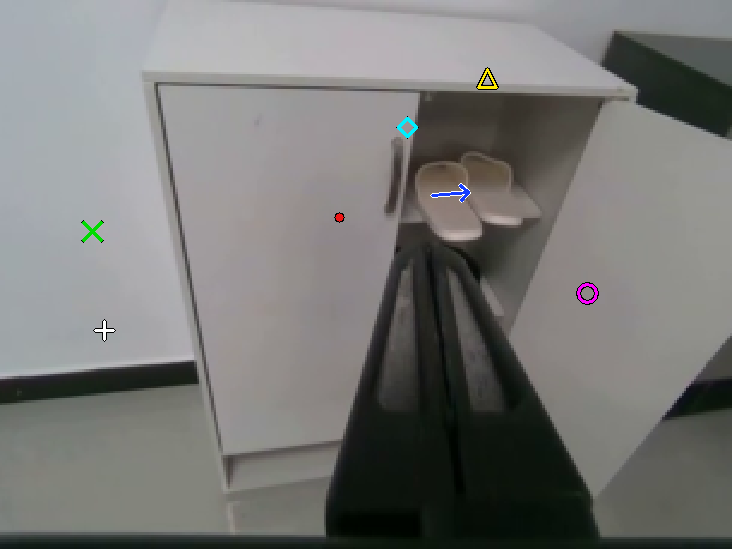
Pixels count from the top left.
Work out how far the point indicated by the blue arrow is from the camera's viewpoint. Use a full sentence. The point indicated by the blue arrow is at a depth of 25.4 in.
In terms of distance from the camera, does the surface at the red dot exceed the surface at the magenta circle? no
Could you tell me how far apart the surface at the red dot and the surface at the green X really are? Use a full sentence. The estimated distance from the surface at the green X to the surface at the red dot is 17.5 in.
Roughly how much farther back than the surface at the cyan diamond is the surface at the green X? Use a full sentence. Along the optical axis, the surface at the green X is offset behind the surface at the cyan diamond by 11.3 in.
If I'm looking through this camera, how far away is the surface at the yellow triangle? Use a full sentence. By my estimate, the surface at the yellow triangle is 18.2 in from the camera.
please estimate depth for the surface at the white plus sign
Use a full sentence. Measured from the camera, the surface at the white plus sign is 34.5 in away.
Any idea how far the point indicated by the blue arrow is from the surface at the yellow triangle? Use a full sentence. The estimated distance from the surface at the yellow triangle to the point indicated by the blue arrow is 7.9 in.
